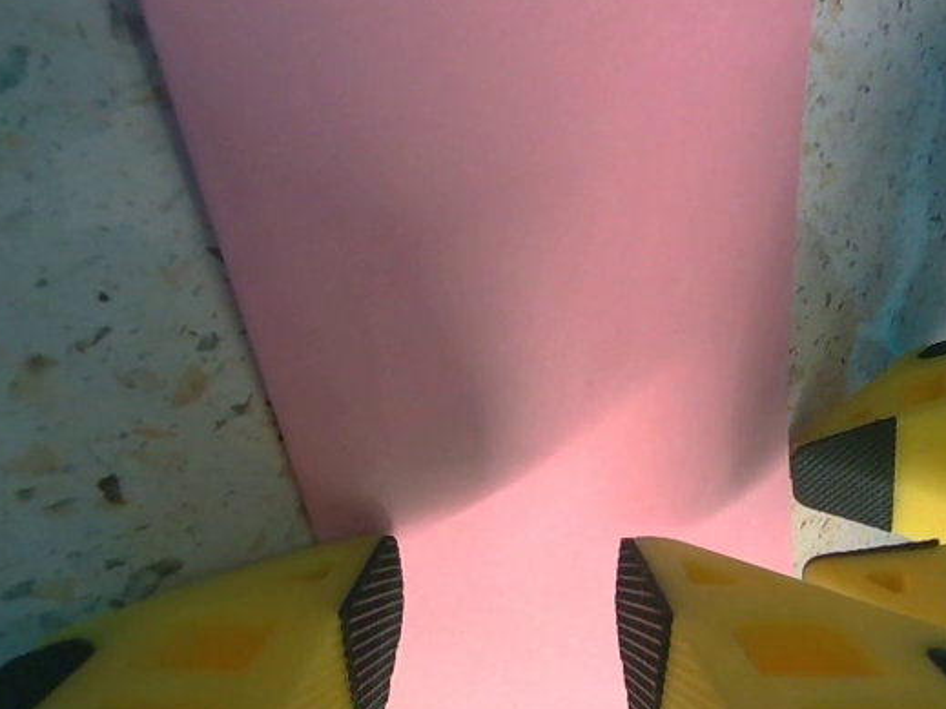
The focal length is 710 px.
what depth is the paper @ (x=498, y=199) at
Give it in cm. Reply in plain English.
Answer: The paper @ (x=498, y=199) sits about 8.5 cm away.
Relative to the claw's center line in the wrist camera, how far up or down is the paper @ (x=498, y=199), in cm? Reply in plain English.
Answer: The paper @ (x=498, y=199) is 4.6 cm up.
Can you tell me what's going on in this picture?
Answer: A wrist-level view shows yellow gripper fingers with dark ridged pads above a plain pink sheet lying on a pale speckled surface, with more yellow and black parts at the right edge.
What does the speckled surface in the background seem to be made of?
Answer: Stone or terrazzo-like material
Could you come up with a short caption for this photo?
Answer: Yellow gripper fingers hover over a flat pink sheet on a speckled surface.
